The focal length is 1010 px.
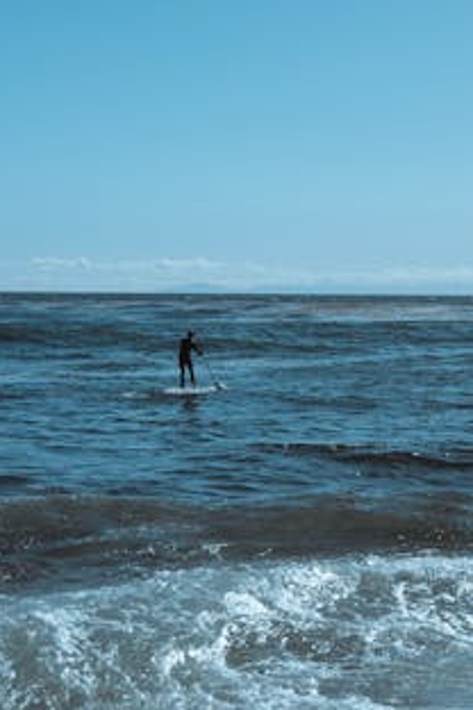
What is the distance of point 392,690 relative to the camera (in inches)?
263

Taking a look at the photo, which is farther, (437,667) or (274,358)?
(274,358)

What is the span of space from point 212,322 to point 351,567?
5818 centimetres

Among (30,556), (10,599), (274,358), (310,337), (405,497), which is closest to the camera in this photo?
(10,599)

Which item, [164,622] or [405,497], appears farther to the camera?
[405,497]

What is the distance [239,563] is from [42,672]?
3423 mm

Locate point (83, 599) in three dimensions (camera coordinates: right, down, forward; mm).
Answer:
(-1309, 2089, 8518)

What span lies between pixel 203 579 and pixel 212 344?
37.7 meters

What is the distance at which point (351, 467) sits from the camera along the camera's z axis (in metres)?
15.5

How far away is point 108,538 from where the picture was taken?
35.5 feet

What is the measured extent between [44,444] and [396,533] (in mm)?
8029

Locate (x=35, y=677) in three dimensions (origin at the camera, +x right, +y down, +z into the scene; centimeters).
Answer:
(-135, 216, 669)

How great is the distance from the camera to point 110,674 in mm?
6757

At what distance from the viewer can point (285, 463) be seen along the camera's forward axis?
1586 centimetres

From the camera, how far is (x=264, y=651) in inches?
292

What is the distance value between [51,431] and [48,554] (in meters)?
9.13

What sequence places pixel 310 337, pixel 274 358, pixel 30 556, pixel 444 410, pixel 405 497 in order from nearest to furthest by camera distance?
pixel 30 556 < pixel 405 497 < pixel 444 410 < pixel 274 358 < pixel 310 337

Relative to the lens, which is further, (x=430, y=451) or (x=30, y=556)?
(x=430, y=451)

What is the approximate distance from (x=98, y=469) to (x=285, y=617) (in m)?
7.32

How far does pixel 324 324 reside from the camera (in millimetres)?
67946

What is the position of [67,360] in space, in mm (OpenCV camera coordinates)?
(-6317, 259, 37302)

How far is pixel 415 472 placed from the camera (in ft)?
49.7

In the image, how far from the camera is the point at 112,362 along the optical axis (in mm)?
36375
